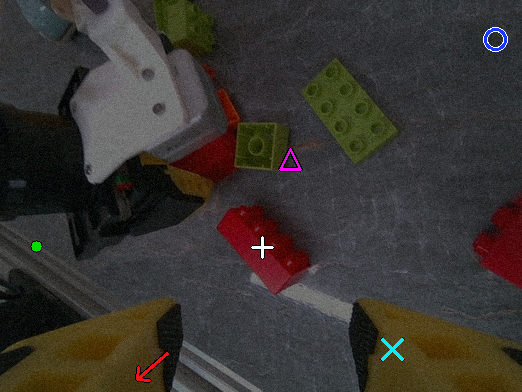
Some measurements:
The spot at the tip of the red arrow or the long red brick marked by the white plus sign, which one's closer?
The spot at the tip of the red arrow
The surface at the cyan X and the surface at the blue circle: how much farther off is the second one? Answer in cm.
10.3cm
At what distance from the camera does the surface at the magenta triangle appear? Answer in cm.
23.2cm
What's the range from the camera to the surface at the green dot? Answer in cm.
43.6cm
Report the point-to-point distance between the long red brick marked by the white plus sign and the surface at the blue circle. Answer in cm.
17.5cm
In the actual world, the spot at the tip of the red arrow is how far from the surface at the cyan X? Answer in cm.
5.2cm
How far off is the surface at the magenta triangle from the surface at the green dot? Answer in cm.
40.3cm
